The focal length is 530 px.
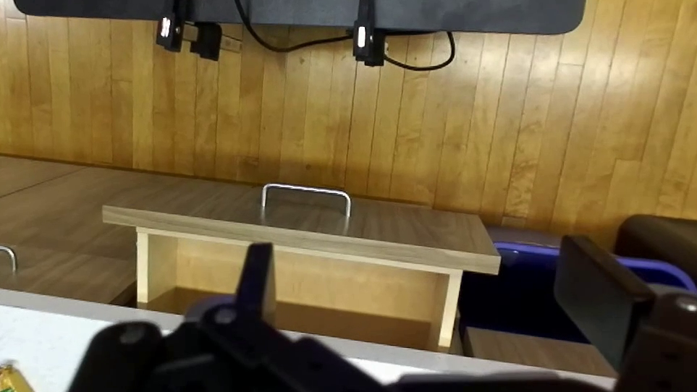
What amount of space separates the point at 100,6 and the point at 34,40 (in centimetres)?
98.8

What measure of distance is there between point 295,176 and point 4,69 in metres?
0.836

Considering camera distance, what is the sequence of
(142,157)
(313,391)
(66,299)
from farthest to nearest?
(142,157), (66,299), (313,391)

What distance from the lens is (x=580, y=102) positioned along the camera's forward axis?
1282mm

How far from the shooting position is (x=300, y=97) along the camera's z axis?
4.373ft

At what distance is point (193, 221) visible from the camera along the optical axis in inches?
22.16

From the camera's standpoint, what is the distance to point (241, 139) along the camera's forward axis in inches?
53.99

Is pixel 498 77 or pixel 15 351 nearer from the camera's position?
pixel 15 351

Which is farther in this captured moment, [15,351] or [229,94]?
[229,94]

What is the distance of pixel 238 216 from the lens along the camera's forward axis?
58.2 cm

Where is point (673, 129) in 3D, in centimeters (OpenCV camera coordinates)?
(75.5, -15.4, 128.1)

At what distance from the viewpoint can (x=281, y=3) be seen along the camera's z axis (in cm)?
54.4

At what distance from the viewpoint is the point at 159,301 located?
0.652 meters

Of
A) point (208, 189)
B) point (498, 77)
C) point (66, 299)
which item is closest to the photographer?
point (66, 299)

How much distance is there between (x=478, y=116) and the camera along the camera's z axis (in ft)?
4.294

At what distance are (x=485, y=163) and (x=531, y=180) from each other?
0.120 meters

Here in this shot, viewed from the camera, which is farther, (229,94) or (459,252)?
(229,94)

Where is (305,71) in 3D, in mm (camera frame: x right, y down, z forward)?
(-108, -312, 1317)

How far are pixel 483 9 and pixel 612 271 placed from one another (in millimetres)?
448

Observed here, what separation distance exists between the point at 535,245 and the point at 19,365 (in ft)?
2.692

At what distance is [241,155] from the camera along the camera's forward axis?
1382 millimetres

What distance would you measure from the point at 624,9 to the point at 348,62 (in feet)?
2.065

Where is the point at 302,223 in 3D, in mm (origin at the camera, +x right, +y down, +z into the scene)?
(-52, 30, 583)
